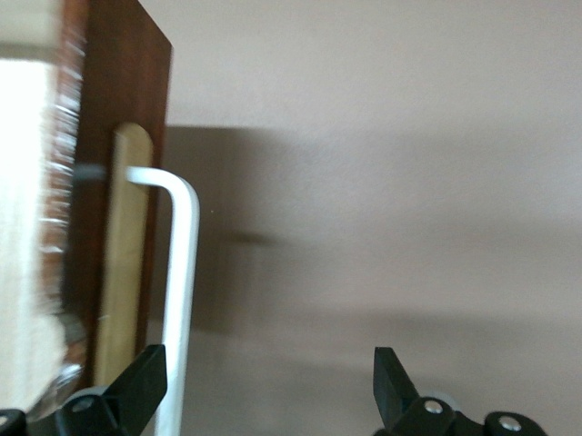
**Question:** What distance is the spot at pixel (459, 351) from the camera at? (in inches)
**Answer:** About 11.0 inches from the camera.

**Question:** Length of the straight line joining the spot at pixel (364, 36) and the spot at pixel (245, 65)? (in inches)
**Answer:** I'd say 4.1 inches.

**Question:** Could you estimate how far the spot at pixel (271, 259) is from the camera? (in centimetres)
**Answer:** Around 30.2 centimetres.

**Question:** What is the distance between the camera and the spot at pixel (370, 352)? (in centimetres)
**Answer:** Approximately 29.0 centimetres.

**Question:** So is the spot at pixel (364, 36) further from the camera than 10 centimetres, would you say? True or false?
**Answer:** true

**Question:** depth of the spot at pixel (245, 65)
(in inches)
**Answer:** It's 12.1 inches away.

